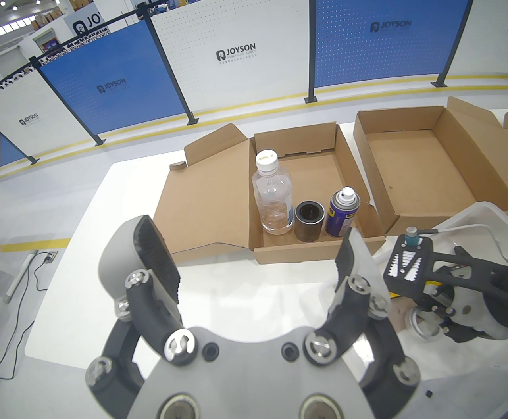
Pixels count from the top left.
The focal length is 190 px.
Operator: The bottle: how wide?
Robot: 6.1 cm
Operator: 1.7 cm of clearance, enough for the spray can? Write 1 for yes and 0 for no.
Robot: 0
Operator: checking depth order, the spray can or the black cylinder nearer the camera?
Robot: the spray can
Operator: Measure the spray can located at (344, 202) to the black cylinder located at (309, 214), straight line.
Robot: 6.4 cm
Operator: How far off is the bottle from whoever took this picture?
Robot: 29.5 cm
